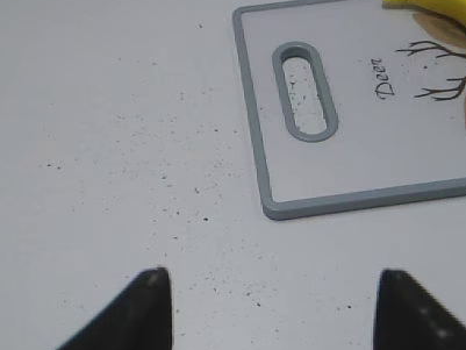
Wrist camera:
the grey-rimmed board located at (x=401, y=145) approach depth from the jaw tips	29.4 cm.
gripper lateral delta to the grey-rimmed board	9.7 cm right.
